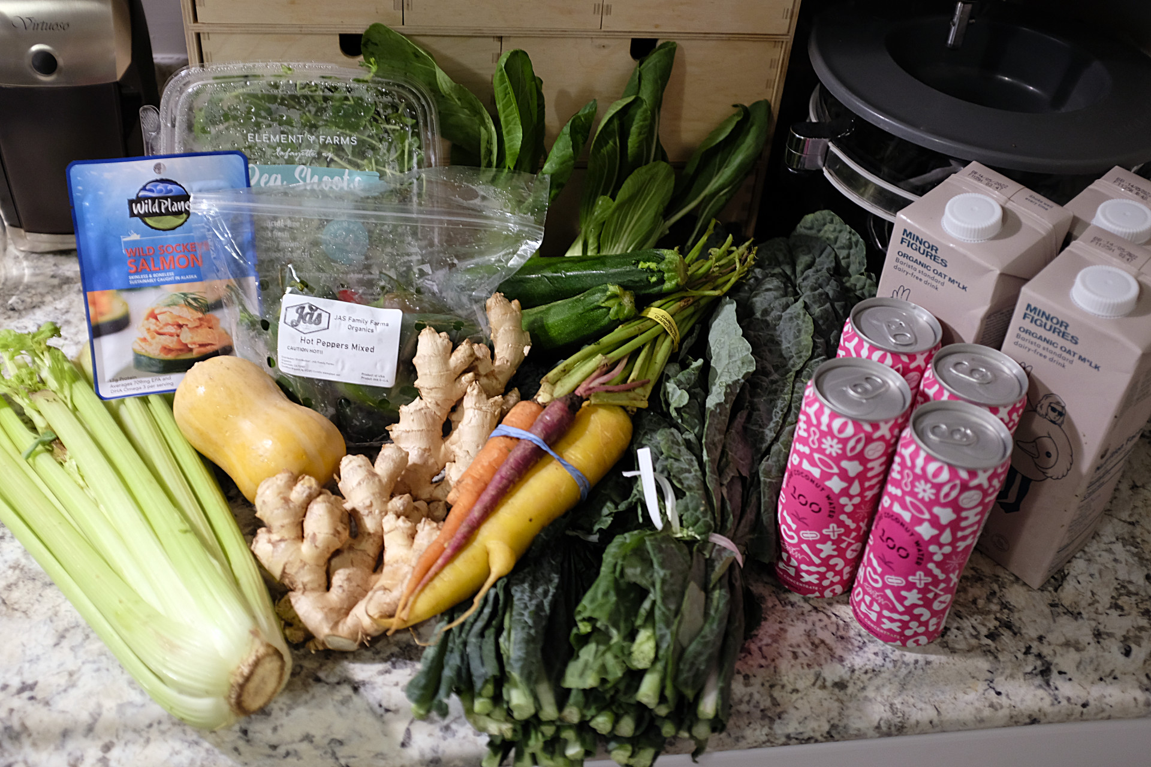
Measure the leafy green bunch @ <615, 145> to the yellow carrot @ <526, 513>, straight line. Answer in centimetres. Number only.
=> 32.4
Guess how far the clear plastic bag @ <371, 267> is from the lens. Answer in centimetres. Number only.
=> 86.2
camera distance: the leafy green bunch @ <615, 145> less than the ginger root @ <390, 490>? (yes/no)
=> No
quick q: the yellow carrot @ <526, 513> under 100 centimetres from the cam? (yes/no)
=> Yes
